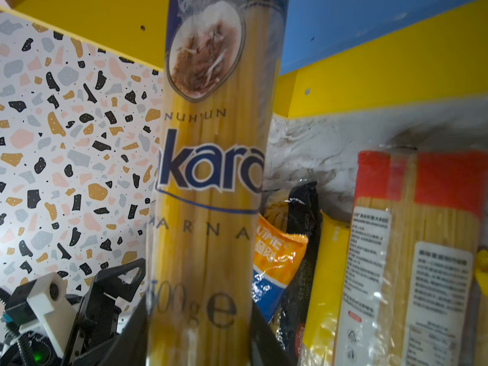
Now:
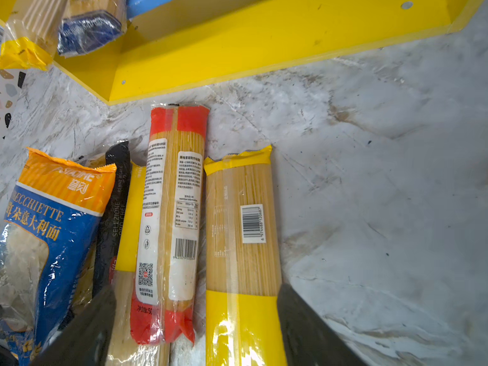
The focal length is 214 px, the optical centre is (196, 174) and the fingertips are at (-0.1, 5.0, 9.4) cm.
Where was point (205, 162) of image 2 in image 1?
[478, 266]
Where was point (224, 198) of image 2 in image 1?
out of view
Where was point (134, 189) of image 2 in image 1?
[327, 255]
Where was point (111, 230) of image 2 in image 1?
[297, 291]
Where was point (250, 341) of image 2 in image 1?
out of view
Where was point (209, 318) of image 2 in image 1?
out of view
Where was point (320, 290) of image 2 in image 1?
out of view
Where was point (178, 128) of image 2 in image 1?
[417, 198]
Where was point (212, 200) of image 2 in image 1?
out of view
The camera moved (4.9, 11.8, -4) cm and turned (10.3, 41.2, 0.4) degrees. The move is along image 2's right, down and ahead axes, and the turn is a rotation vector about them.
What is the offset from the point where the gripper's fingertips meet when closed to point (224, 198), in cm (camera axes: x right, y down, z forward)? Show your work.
Same point in image 1: out of view, so can't triangulate
Estimated depth ≈ 25.6 cm
Right of the camera ≈ 3.4 cm
Down from the camera ≈ 2.6 cm
Offset = (right, down, depth) − fingertips = (3.4, 2.6, 25.6) − (-0.1, 5.0, 9.4) = (3.5, -2.4, 16.2) cm
Between the fingers? no
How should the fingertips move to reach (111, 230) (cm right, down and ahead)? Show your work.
Same point in image 1: (297, 291)
Lens distortion: small
Corrected for the turn = (297, 291) rotated by (-10.3, -41.2, -0.4) degrees = (138, 337)
Disparity in y = 337 − 230 = 107 px
Pixels from centre = 337 − 174 = 163 px
Depth = (focal length × move down − pixels from centre × move ahead) / disparity = (214 × 11.8 − 163 × (-4)) / 107 = (2525.2 − (-652)) / 107 = 3177.2 / 107 = 29.7 cm
Right of the camera ≈ -11.8 cm
Down from the camera ≈ 7.2 cm
Offset = (right, down, depth) − fingertips = (-11.8, 7.2, 29.7) − (-0.1, 5.0, 9.4) = (-11.7, 2.2, 20.3) cm
Between the fingers? no
